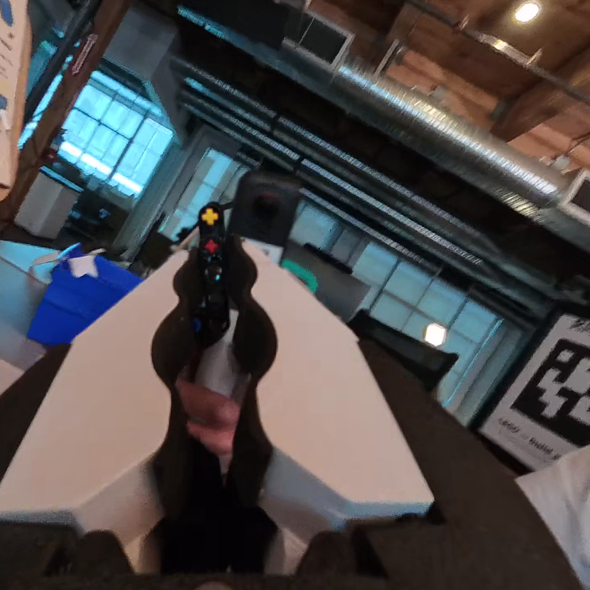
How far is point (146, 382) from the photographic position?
81 millimetres

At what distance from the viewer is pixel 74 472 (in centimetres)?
6.3

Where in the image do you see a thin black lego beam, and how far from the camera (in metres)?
(211, 277), 0.131 metres

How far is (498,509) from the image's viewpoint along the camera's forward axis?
7.0cm

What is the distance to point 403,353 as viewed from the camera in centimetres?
149.7

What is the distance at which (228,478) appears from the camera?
0.23 meters

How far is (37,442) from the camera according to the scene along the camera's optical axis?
0.219 feet

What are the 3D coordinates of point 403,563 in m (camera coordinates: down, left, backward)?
(0.035, -0.013, -0.061)

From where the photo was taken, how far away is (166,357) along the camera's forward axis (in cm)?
9.2

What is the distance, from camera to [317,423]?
0.258 feet

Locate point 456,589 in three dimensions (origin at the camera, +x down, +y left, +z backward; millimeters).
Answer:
(37, -19, -59)
